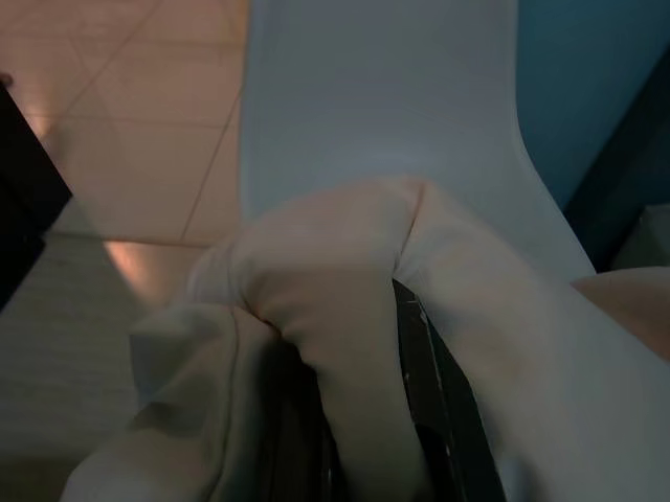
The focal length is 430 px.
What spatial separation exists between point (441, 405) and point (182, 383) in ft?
0.158

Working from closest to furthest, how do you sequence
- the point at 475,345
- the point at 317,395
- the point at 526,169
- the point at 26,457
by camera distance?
the point at 317,395 → the point at 475,345 → the point at 526,169 → the point at 26,457

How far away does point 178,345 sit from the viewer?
0.087 metres

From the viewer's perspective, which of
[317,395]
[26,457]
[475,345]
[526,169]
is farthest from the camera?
[26,457]

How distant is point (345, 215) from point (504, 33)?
1.684ft

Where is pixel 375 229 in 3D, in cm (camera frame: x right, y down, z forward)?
(0.9, -0.5, 10.4)

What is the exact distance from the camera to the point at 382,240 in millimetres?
102

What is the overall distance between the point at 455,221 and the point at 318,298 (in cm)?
4.8

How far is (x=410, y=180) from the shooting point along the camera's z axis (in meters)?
0.117

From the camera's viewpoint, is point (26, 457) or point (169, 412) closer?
point (169, 412)

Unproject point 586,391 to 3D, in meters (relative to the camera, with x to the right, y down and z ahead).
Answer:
(0.047, 0.027, 0.080)

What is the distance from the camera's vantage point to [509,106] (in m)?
0.562

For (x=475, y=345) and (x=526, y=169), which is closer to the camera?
(x=475, y=345)

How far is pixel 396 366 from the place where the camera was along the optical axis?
66 millimetres

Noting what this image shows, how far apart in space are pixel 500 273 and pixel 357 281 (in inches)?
1.69

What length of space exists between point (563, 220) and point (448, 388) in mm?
564

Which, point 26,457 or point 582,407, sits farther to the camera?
point 26,457

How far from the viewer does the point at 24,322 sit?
0.902 meters

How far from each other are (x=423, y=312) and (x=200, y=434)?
0.153 feet

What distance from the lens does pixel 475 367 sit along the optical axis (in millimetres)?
84

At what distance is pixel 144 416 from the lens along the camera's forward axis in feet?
0.264

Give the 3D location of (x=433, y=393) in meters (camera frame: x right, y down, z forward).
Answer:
(0.014, 0.022, 0.064)

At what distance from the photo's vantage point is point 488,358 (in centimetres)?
8.6
